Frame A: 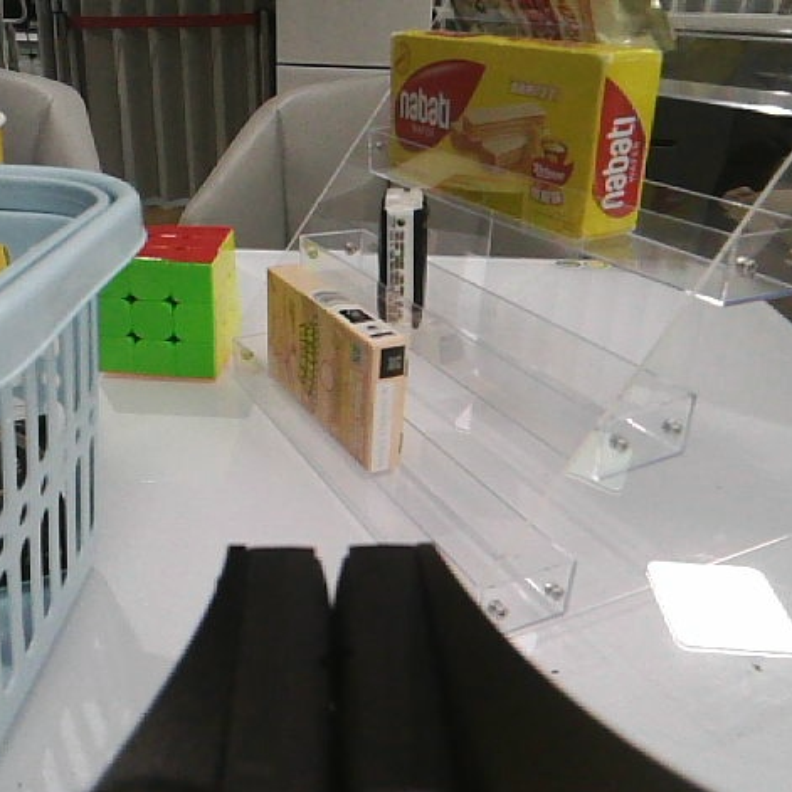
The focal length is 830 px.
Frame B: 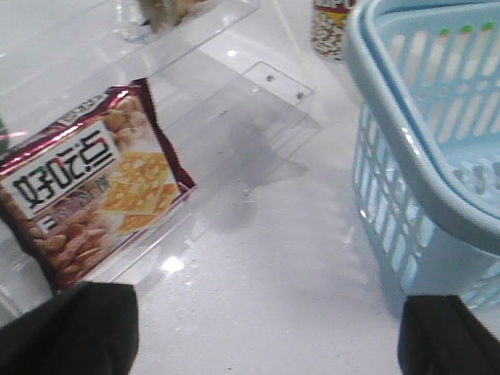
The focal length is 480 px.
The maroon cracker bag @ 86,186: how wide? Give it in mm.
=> 138
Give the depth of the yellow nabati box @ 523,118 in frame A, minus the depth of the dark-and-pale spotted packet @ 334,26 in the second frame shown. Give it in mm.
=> -100
